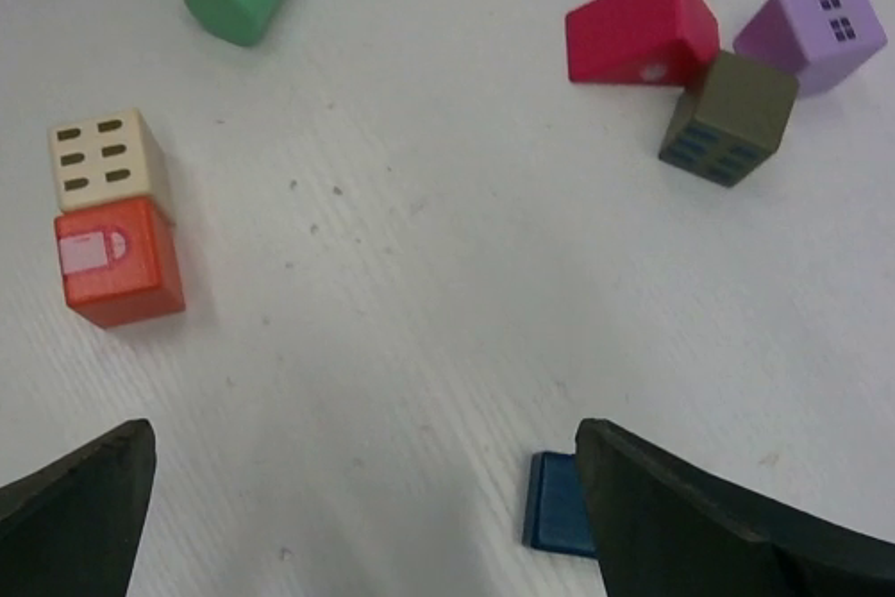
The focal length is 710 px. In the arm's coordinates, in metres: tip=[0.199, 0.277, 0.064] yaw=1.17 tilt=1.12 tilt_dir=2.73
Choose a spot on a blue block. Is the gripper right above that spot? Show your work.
Blue block: at (563, 504)
Spot straight below the gripper: (366, 451)
Gap right in the picture ≈ 0.058 m
Gap up in the picture ≈ -0.018 m
Picture right, in the arm's axes = (cos(yaw), sin(yaw)) = (cos(1.17), sin(1.17)) = (0.390, 0.921)
Picture up, in the arm's axes = (-sin(yaw), cos(yaw)) = (-0.921, 0.390)
Move = gap right × picture right + gap up × picture up = 0.058 × (0.390, 0.921) + (-0.018) × (-0.921, 0.390) = (0.039, 0.046) m
New position = tip + move = (0.199, 0.277) + (0.039, 0.046) = (0.238, 0.323) m
Distance to move = √(0.039² + 0.046²) = 0.060 m
Lined up (within 0.02 m)? 0.060 ≥ 0.02, so no
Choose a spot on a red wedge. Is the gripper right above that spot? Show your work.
Red wedge: at (642, 27)
Spot straight below the gripper: (366, 451)
Gap right in the picture ≈ 0.094 m
Gap up in the picture ≈ 0.141 m
Picture right, in the arm's axes = (cos(yaw), sin(yaw)) = (cos(1.17), sin(1.17)) = (0.390, 0.921)
Picture up, in the arm's axes = (-sin(yaw), cos(yaw)) = (-0.921, 0.390)
Move = gap right × picture right + gap up × picture up = 0.094 × (0.390, 0.921) + 0.141 × (-0.921, 0.390) = (-0.093, 0.142) m
New position = tip + move = (0.199, 0.277) + (-0.093, 0.142) = (0.106, 0.419) m
Distance to move = √((-0.093)² + 0.142²) = 0.170 m
Lined up (within 0.02 m)? 0.170 ≥ 0.02, so no
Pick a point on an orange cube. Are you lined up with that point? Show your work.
Orange cube: at (118, 263)
Spot straight below the gripper: (366, 451)
Gap right in the picture ≈ -0.074 m
Gap up in the picture ≈ 0.052 m
Picture right, in the arm's axes = (cos(yaw), sin(yaw)) = (cos(1.17), sin(1.17)) = (0.390, 0.921)
Picture up, in the arm's axes = (-sin(yaw), cos(yaw)) = (-0.921, 0.390)
Move = gap right × picture right + gap up × picture up = -0.074 × (0.390, 0.921) + 0.052 × (-0.921, 0.390) = (-0.077, -0.048) m
New position = tip + move = (0.199, 0.277) + (-0.077, -0.048) = (0.122, 0.229) m
Distance to move = √((-0.077)² + (-0.048)²) = 0.091 m
Lined up (within 0.02 m)? 0.091 ≥ 0.02, so no
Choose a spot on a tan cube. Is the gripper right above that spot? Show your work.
Tan cube: at (108, 161)
Spot straight below the gripper: (366, 451)
Gap right in the picture ≈ -0.080 m
Gap up in the picture ≈ 0.086 m
Picture right, in the arm's axes = (cos(yaw), sin(yaw)) = (cos(1.17), sin(1.17)) = (0.390, 0.921)
Picture up, in the arm's axes = (-sin(yaw), cos(yaw)) = (-0.921, 0.390)
Move = gap right × picture right + gap up × picture up = -0.080 × (0.390, 0.921) + 0.086 × (-0.921, 0.390) = (-0.110, -0.040) m
New position = tip + move = (0.199, 0.277) + (-0.110, -0.040) = (0.089, 0.237) m
Distance to move = √((-0.110)² + (-0.040)²) = 0.117 m
Lined up (within 0.02 m)? 0.117 ≥ 0.02, so no
